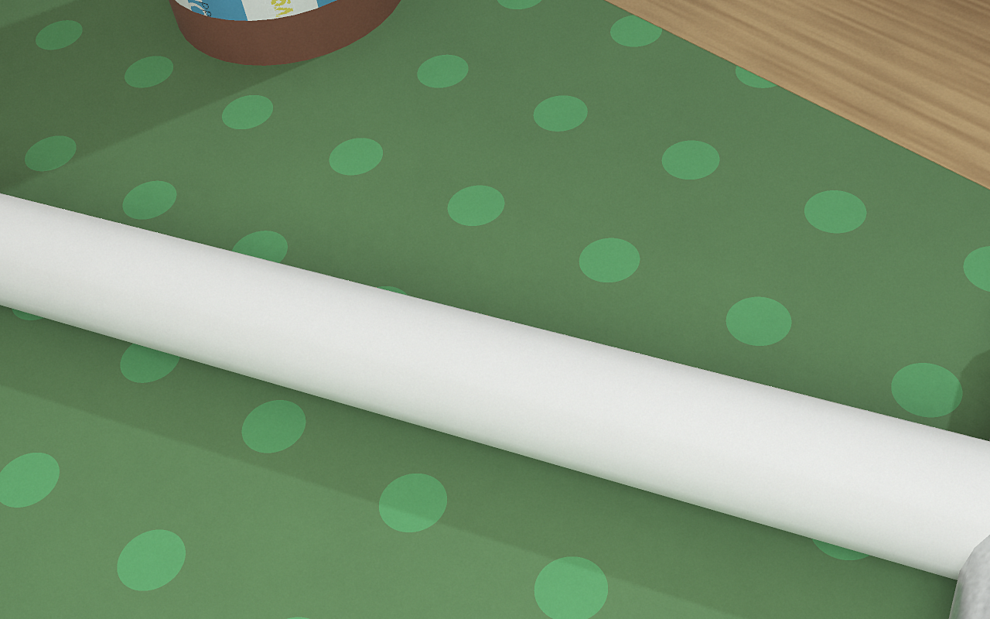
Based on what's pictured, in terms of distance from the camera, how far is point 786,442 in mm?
229

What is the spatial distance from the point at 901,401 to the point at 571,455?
0.227 feet

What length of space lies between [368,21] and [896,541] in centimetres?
20.7

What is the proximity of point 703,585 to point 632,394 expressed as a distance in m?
0.037

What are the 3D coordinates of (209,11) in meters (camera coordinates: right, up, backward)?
(-0.075, 0.079, -0.348)

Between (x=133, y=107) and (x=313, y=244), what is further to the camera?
(x=133, y=107)

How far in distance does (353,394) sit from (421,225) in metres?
0.062

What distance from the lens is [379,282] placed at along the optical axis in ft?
0.983

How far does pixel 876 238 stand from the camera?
0.290 m

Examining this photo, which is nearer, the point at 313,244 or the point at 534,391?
the point at 534,391

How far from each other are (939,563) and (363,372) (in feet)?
0.364

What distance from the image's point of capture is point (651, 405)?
23.7cm

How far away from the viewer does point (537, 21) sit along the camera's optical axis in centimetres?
35.6

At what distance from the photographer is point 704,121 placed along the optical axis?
322 millimetres

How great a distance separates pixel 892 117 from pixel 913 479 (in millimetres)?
122

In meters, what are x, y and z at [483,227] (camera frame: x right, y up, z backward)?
(-0.003, 0.019, -0.307)

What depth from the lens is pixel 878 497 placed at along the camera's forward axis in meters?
0.223

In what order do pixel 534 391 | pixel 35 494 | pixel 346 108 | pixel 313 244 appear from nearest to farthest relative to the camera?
pixel 534 391, pixel 35 494, pixel 313 244, pixel 346 108

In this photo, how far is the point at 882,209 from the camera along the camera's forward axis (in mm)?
296

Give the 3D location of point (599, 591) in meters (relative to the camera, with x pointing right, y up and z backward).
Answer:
(0.019, -0.052, -0.242)

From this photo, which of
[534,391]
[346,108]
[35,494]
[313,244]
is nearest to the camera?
[534,391]

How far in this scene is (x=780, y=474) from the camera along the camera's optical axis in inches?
9.00
